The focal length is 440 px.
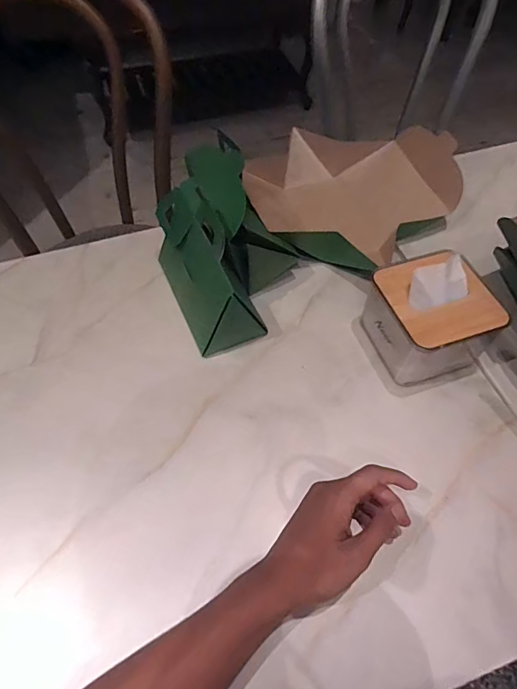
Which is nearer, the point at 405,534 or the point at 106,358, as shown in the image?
the point at 405,534

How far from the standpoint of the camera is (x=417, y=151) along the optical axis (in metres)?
0.633

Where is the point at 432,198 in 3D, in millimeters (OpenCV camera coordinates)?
(244, -206, 614)

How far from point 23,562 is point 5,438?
0.130m

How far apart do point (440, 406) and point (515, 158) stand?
1.578 ft

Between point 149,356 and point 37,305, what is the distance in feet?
0.544

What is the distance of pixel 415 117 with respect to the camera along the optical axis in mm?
1030

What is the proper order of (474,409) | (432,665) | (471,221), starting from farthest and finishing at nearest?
(471,221), (474,409), (432,665)

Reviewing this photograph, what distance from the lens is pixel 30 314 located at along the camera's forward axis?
0.541 meters

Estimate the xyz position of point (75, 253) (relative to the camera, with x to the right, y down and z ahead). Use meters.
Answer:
(-0.250, -0.125, 0.597)

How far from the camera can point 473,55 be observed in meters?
0.931

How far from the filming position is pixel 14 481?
1.423 feet

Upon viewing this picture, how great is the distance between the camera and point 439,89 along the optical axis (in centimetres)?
98.8

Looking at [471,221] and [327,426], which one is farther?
[471,221]

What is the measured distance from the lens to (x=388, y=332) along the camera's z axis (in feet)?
1.572

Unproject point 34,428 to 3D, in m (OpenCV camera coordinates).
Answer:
(-0.239, 0.090, 0.465)

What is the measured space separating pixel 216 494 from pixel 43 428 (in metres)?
0.200

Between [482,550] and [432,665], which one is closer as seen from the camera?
[432,665]

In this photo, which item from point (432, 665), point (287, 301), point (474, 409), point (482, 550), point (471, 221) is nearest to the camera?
point (432, 665)

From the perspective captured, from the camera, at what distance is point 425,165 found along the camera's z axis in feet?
2.050

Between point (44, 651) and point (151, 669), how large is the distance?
0.119m

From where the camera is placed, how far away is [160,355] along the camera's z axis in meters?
0.515
